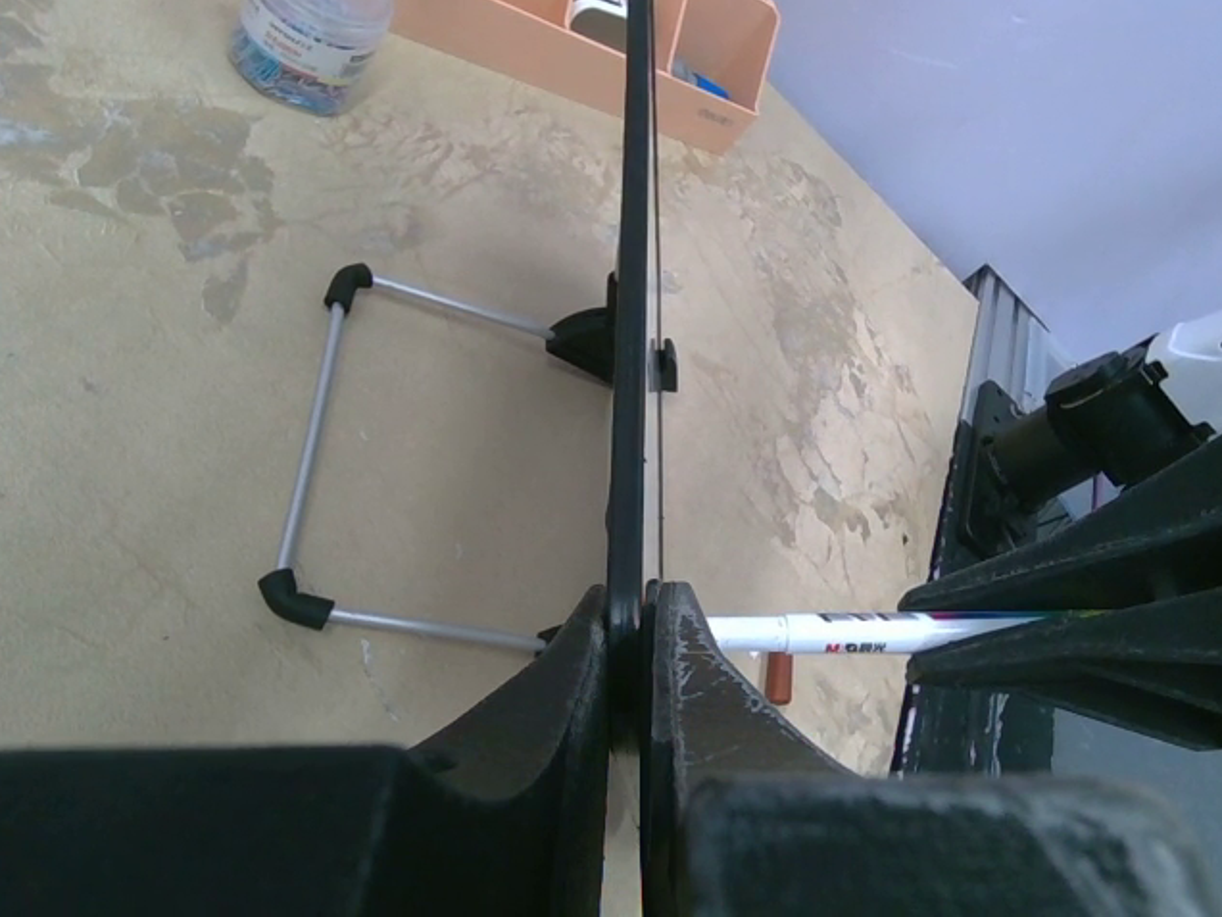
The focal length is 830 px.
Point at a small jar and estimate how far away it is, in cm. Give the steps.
Position in the image: (308, 37)
Edge pixels: (231, 54), (371, 54)
Apparent size = 371 − 231 = 140 px
Real size ≈ 6.1 cm
Depth = focal length × real size ÷ apparent size = 830 × 6.1 ÷ 140 = 36.2 cm
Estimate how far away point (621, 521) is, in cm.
13.9
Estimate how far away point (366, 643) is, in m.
0.289
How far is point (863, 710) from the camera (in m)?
0.428
